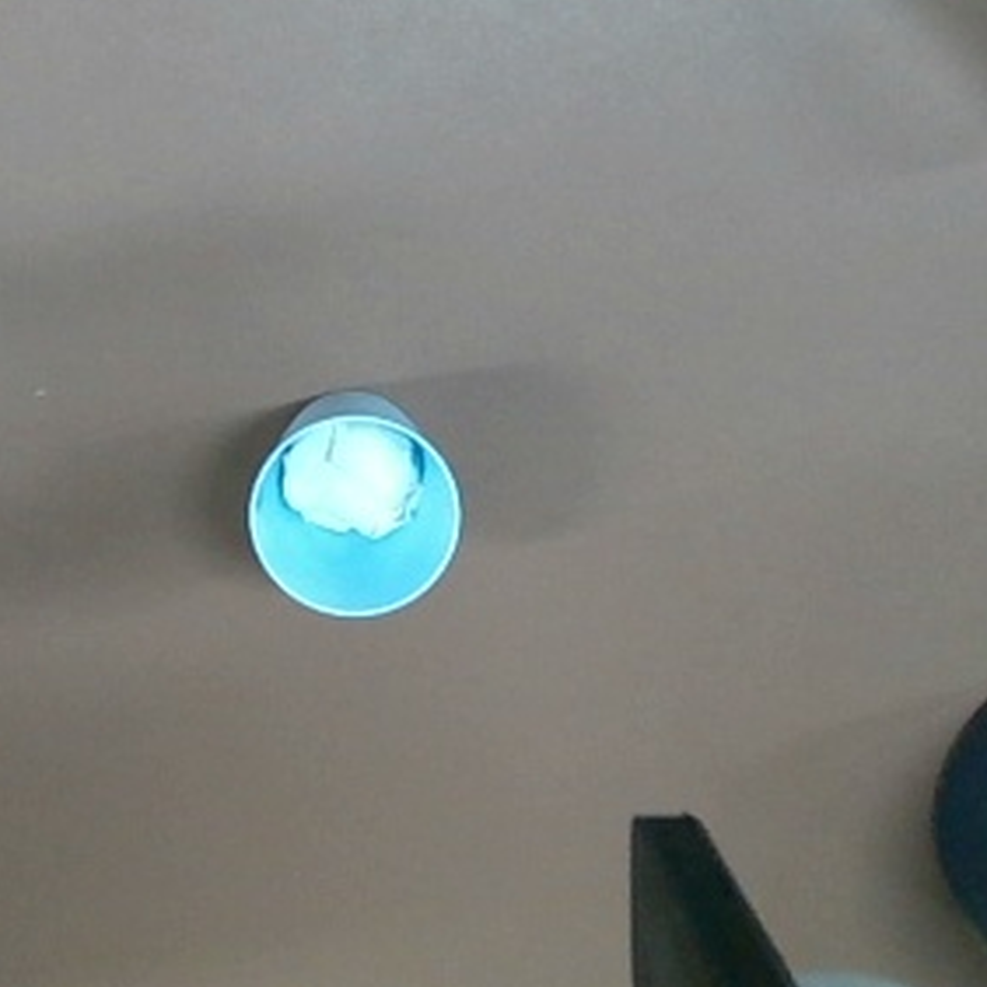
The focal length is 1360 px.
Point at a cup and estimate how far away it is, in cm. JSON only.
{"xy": [355, 505], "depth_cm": 56.2}
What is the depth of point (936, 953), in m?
0.625
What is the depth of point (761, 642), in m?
0.593
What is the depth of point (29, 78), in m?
0.543
